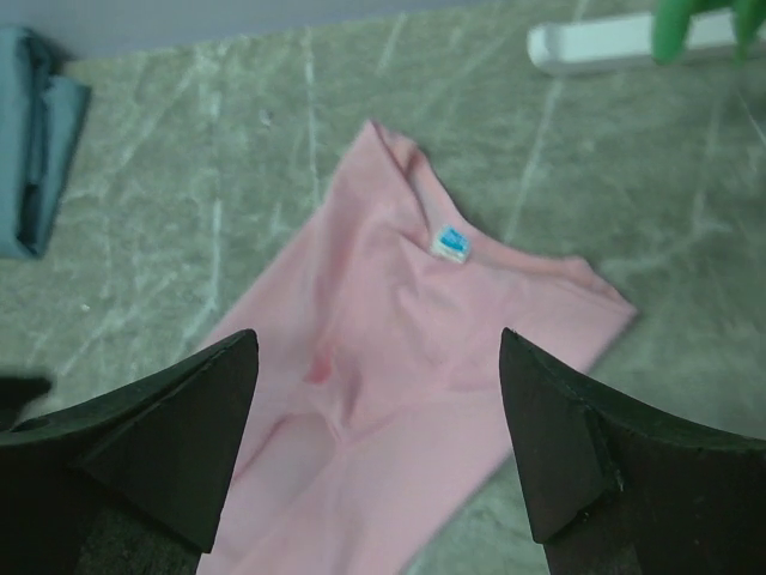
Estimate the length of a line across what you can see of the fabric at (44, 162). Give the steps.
Physical span ≈ 22.5 cm
Endpoints: (44, 46), (44, 253)
Span in the image = 253 - 46 = 207 px
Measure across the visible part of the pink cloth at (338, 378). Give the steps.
Physical span ≈ 24.1 cm
Endpoints: (237, 303), (481, 484)
Span in the image = sqrt((481 - 237)^2 + (484 - 303)^2) = 304 px
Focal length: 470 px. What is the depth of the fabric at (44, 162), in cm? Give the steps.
Distance = focal length * physical span / span in the image = 470 * 22.5 / 207 = 51.1 cm
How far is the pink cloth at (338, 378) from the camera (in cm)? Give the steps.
Distance = focal length * physical span / span in the image = 470 * 24.1 / 304 = 37.3 cm
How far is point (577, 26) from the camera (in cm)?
34.0
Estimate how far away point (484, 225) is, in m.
0.357
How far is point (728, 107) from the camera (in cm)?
32.3
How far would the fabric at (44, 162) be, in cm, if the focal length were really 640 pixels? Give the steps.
Distance = focal length * physical span / span in the image = 640 * 22.5 / 207 = 69.6 cm
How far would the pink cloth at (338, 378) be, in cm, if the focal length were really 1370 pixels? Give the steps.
Distance = focal length * physical span / span in the image = 1370 * 24.1 / 304 = 108.6 cm
